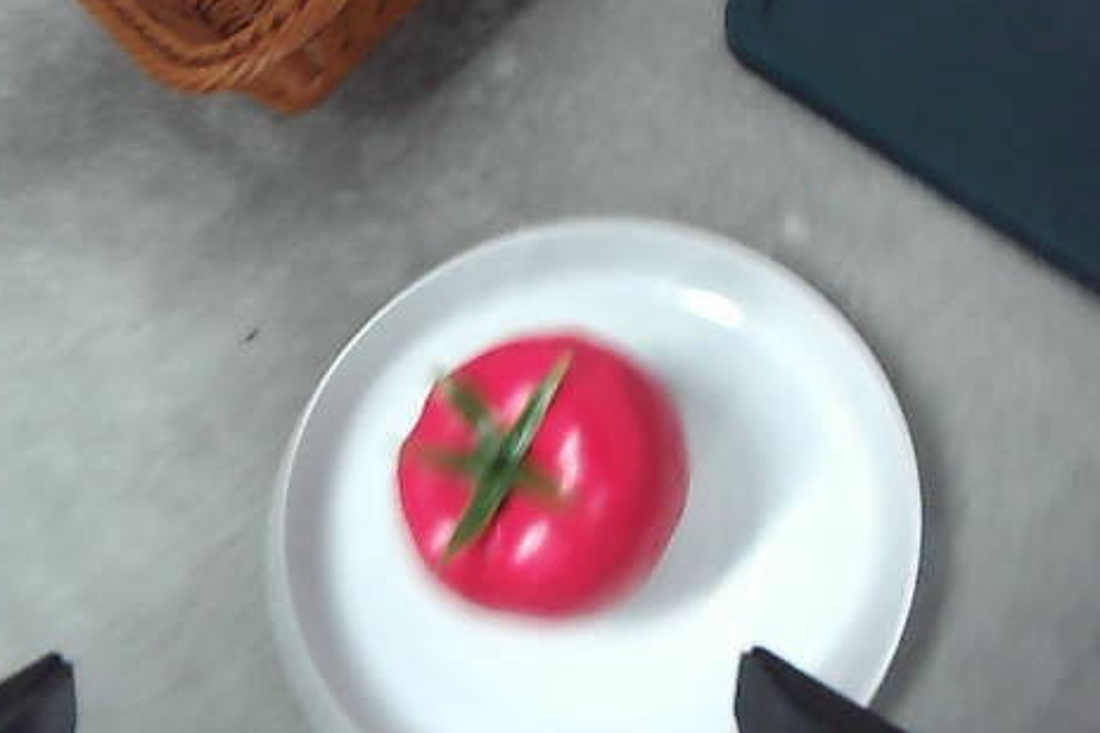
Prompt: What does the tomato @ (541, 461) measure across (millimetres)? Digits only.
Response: 74

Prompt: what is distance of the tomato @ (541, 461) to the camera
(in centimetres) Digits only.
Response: 27.7

